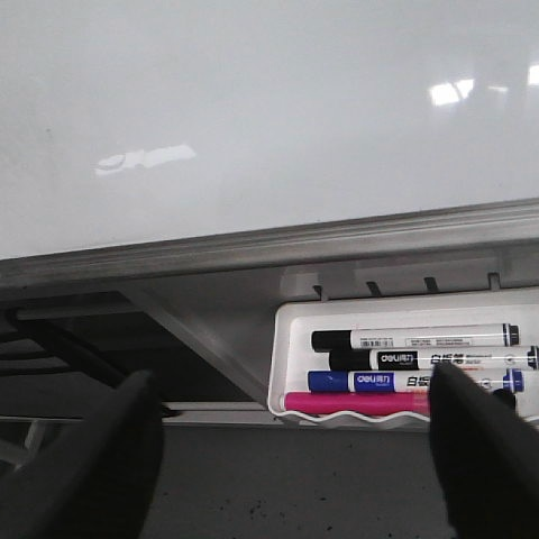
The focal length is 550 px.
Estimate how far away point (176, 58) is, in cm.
26.4
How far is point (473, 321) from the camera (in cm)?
37.8
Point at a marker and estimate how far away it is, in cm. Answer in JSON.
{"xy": [487, 334], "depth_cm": 37.1}
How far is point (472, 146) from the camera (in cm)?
23.4
